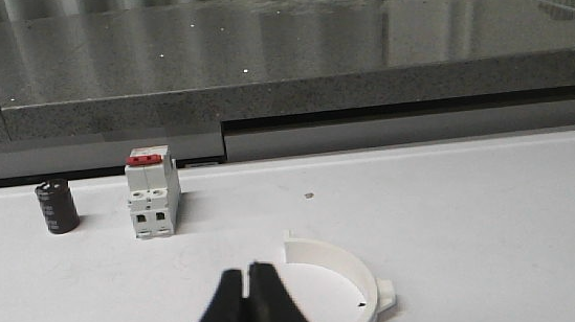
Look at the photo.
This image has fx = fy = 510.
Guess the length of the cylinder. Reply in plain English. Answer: Approximately 5.2 cm.
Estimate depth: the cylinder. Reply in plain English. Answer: The cylinder sits about 48.6 cm away.
